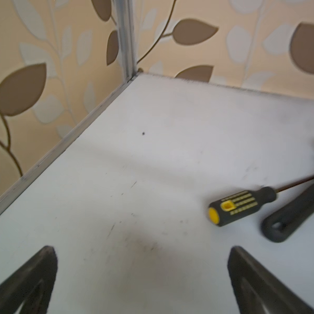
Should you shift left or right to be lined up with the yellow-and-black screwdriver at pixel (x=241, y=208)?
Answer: Right.
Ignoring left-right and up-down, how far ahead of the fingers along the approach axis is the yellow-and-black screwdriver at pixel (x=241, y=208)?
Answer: Roughly 9.1 cm.
